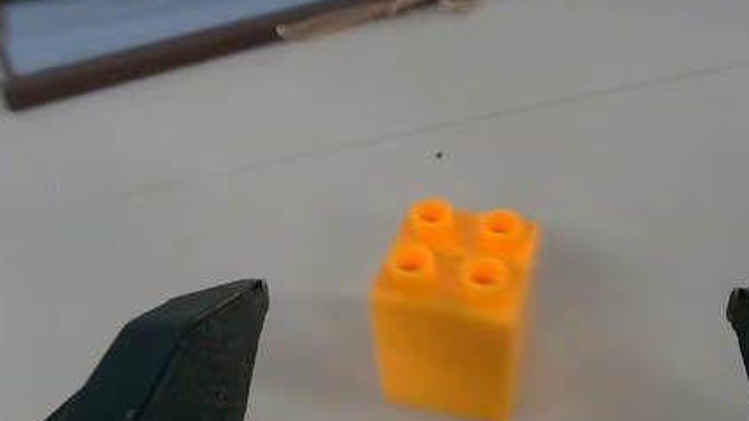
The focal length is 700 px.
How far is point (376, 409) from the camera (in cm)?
15.5
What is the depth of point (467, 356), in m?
0.14
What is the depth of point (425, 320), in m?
0.14
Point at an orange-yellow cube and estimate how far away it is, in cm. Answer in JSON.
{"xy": [455, 302], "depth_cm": 13.8}
